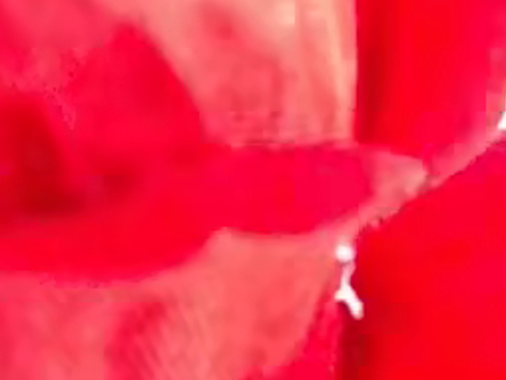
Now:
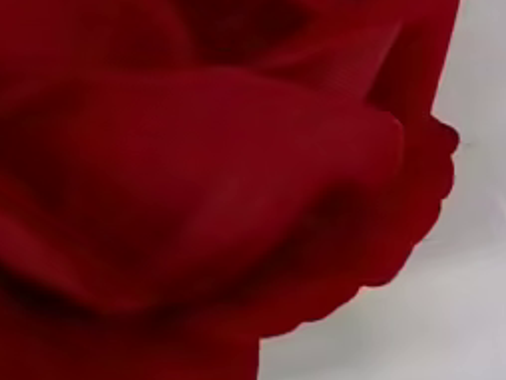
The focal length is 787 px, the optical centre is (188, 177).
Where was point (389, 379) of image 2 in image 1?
out of view
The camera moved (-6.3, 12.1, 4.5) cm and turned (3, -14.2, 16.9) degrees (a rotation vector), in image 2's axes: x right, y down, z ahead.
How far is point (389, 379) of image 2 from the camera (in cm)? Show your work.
In image 1: out of view, so can't triangulate
Depth by eye ≈ 14.5 cm
